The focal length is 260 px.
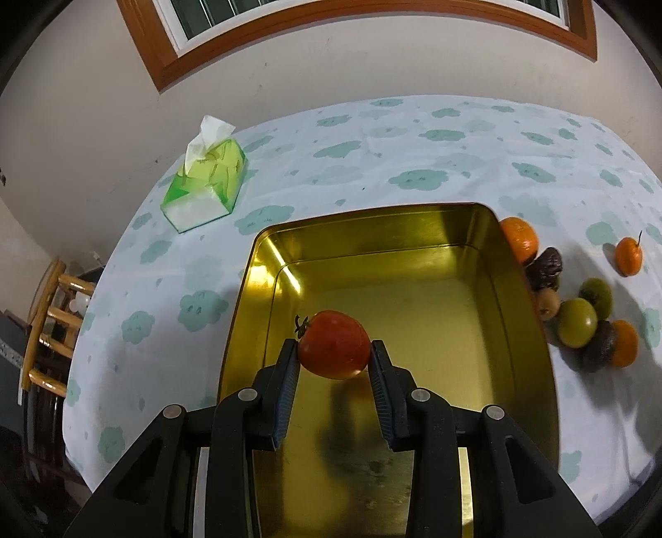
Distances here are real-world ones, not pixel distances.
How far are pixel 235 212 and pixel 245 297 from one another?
6.91 inches

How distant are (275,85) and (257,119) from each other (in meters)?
0.128

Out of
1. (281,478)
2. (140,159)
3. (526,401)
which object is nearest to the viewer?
(526,401)

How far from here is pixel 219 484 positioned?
0.040 meters

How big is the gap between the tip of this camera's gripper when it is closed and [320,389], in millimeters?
49

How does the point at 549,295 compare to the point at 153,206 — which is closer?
the point at 549,295

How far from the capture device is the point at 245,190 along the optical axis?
32.0 cm

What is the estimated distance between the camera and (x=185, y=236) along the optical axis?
0.981ft

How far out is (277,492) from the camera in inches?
4.81

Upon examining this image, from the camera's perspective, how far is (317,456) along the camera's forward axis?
0.134m

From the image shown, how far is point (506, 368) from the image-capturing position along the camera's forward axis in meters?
0.132

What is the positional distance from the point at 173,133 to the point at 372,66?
0.689m

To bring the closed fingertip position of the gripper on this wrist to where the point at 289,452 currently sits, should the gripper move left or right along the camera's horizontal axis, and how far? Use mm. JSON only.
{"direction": "left", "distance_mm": 28}

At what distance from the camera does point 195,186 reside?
0.263 m

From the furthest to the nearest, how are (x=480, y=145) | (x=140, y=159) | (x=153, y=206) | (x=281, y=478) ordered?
(x=140, y=159)
(x=153, y=206)
(x=480, y=145)
(x=281, y=478)

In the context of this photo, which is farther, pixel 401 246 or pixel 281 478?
pixel 401 246

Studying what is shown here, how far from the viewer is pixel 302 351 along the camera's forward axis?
10.7 cm

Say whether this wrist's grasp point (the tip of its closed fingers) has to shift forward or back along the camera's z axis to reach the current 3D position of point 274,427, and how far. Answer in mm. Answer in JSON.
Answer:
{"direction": "back", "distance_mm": 63}

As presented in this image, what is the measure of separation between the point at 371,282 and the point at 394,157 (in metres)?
0.188

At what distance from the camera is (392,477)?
117 mm

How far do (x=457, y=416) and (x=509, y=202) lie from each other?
0.237 meters

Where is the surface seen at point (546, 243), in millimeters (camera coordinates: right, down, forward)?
(201, -35, 174)

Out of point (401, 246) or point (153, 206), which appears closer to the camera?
point (401, 246)

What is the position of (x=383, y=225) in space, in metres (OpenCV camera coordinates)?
(0.037, -0.039, 0.177)

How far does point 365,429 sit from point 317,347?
7.8 cm

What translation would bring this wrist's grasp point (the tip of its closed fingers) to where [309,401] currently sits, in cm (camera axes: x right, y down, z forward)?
(-1.5, 4.6, 2.6)

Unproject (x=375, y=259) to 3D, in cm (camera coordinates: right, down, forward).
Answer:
(3.4, -1.6, 20.0)
